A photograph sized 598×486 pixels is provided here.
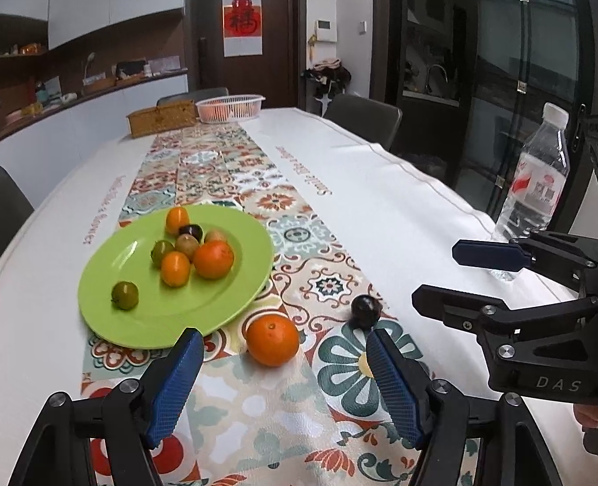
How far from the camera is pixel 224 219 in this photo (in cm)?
32.8

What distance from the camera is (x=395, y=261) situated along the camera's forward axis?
0.298 m

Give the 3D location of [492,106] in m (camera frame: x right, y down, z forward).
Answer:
(1.067, -0.766, 1.077)

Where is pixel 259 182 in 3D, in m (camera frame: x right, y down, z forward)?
(-0.066, -0.105, 0.458)

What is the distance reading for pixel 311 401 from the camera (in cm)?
17.0

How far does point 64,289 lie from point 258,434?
0.945ft

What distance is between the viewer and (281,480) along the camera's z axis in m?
0.122

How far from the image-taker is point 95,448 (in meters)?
0.114

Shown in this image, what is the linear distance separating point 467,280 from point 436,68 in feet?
9.919

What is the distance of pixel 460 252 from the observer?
16.9 centimetres

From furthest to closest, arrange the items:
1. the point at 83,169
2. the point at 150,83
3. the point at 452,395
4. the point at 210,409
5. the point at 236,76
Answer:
the point at 236,76
the point at 150,83
the point at 83,169
the point at 210,409
the point at 452,395

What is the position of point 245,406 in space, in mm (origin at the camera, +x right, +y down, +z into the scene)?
(-37, 115, 165)

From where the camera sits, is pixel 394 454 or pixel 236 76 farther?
pixel 236 76

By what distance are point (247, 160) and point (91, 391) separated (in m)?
0.498

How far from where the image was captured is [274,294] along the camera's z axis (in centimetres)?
25.3

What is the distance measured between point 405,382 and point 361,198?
366 mm

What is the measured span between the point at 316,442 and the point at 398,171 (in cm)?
51.6

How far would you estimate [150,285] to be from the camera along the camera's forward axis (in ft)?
0.818

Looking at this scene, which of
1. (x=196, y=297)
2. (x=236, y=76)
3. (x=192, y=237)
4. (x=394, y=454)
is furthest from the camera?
(x=236, y=76)

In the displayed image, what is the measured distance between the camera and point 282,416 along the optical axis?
0.160 metres

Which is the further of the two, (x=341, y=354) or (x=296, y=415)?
(x=341, y=354)

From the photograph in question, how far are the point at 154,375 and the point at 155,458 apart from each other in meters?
0.121

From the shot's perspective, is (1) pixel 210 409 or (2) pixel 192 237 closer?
(1) pixel 210 409
